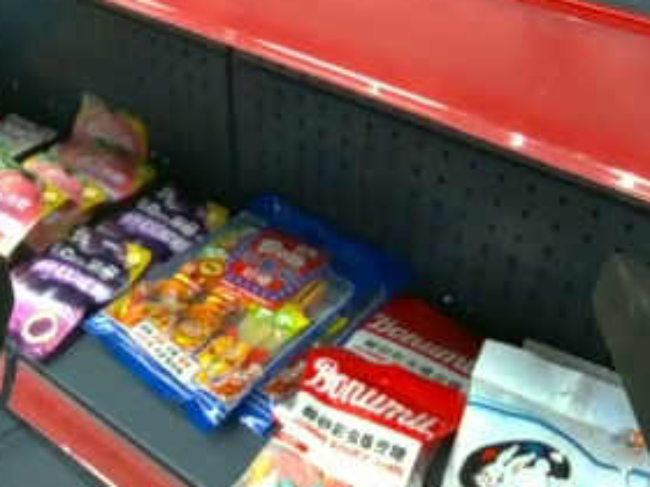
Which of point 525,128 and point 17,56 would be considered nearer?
point 525,128

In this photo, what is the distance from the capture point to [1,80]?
0.996m

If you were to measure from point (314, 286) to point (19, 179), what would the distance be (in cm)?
33.9

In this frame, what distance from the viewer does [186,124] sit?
81.4 cm

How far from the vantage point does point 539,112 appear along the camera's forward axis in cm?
21.6

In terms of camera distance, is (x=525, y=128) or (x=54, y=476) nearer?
(x=525, y=128)

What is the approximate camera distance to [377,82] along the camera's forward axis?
23.9 centimetres

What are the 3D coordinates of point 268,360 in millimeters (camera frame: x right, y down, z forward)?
(-47, 97, 621)

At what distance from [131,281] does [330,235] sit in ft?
0.637

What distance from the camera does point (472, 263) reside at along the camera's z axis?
27.06 inches

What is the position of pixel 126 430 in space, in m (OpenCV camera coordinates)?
(-0.158, 0.150, 0.591)

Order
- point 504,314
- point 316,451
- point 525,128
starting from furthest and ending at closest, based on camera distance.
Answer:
point 504,314
point 316,451
point 525,128

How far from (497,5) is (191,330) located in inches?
18.37

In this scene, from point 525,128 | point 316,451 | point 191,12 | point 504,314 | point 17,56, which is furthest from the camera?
point 17,56

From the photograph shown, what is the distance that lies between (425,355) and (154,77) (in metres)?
0.410

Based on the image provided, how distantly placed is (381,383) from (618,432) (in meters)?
0.169

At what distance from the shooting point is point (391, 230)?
2.369ft

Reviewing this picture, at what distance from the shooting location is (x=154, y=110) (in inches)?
32.85

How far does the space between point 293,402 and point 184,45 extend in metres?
0.372

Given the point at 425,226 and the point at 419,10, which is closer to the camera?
the point at 419,10

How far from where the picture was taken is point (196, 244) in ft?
2.384

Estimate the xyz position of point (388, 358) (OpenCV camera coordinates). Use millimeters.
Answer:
(51, 95, 628)

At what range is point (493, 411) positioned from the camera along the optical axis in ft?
1.842
